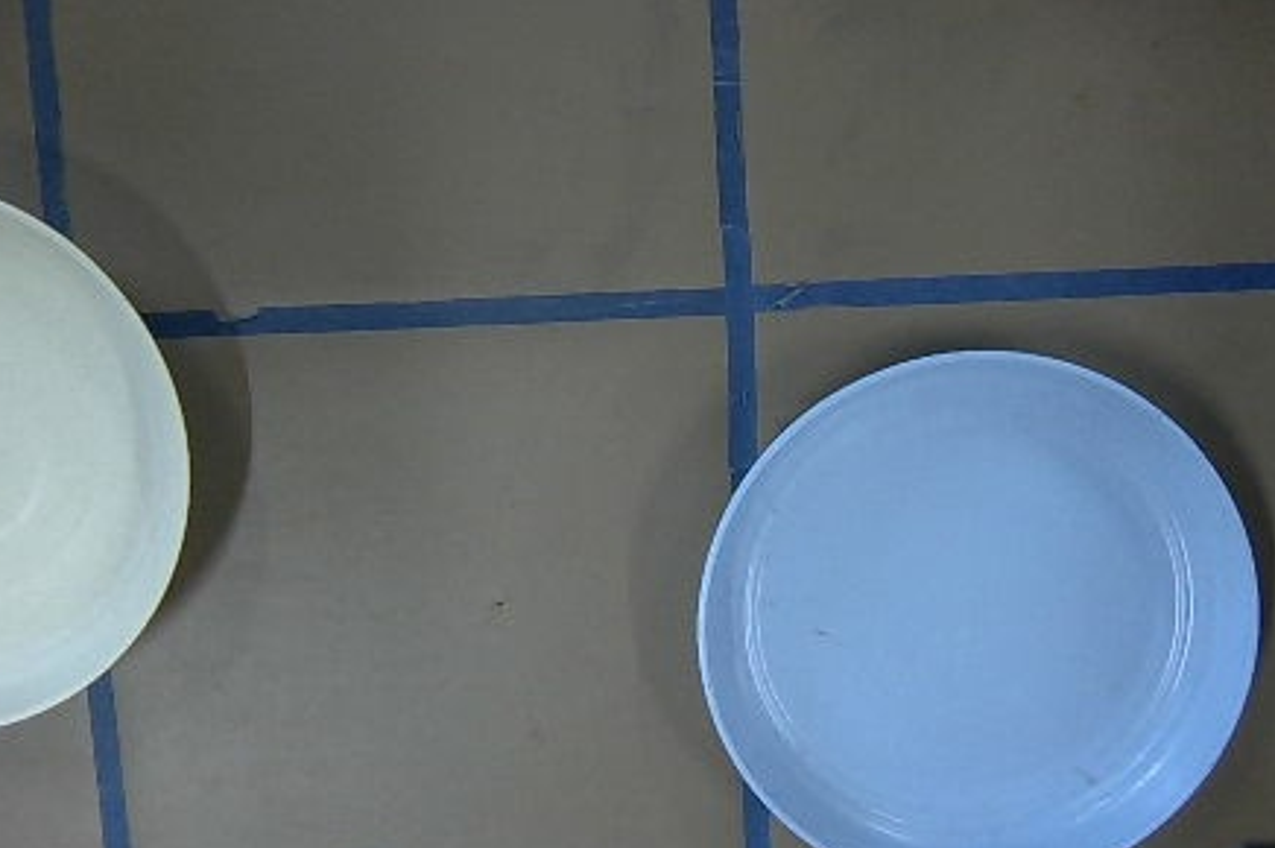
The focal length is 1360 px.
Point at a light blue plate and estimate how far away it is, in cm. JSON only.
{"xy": [984, 621], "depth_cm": 49.9}
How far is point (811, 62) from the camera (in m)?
0.477
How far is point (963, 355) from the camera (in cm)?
46.8
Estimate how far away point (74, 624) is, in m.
0.492
